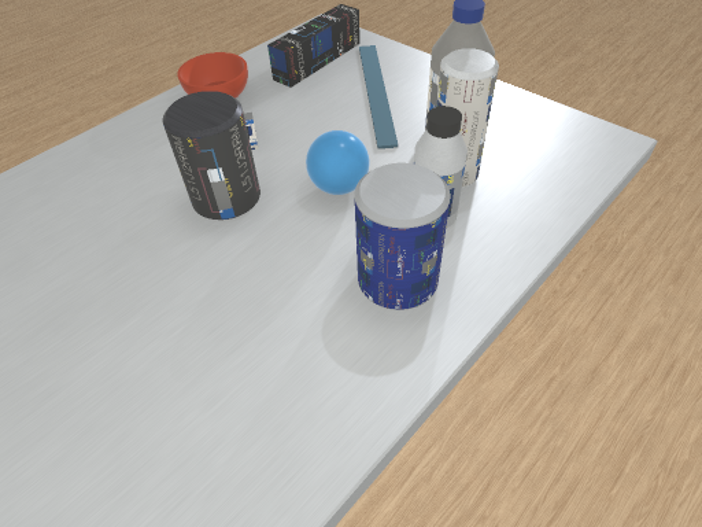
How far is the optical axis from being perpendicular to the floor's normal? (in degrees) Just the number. 49
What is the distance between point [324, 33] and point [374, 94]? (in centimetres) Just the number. 11.8
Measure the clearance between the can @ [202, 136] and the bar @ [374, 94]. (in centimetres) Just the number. 14.8
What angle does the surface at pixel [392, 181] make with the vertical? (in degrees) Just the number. 90
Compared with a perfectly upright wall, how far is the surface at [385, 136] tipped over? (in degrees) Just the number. 90
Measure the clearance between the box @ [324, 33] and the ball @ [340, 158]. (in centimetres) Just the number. 18.7
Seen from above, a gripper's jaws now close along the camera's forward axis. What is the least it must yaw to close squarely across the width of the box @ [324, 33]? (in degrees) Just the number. 51
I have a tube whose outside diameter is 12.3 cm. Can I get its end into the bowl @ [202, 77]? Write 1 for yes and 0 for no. 0
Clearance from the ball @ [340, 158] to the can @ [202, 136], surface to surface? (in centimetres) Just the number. 5.3
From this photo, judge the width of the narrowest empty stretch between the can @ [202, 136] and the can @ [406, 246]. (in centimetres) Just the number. 14.1
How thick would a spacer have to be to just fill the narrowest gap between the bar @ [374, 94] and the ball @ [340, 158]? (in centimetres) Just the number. 5.2
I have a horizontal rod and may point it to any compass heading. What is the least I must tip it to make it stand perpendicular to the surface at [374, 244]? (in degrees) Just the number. 0
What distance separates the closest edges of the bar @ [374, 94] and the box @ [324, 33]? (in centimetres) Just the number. 0.9
